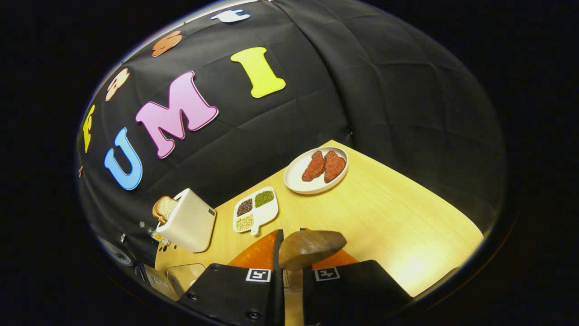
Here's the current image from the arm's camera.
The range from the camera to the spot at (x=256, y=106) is 55.4 cm.
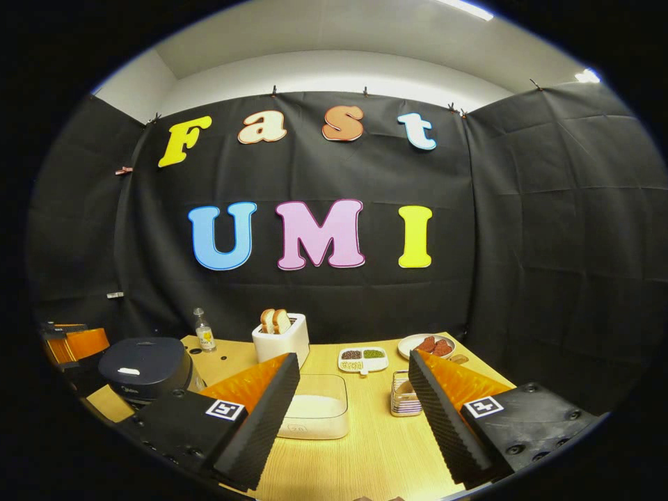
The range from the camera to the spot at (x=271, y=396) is 8.0 cm.
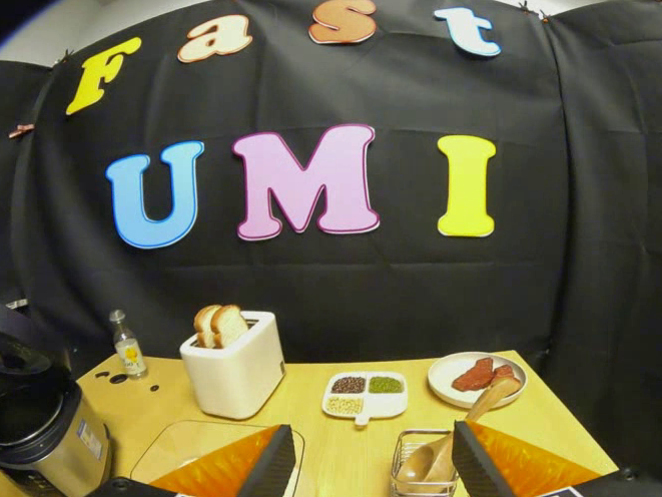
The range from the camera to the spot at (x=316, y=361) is 81.1 cm.
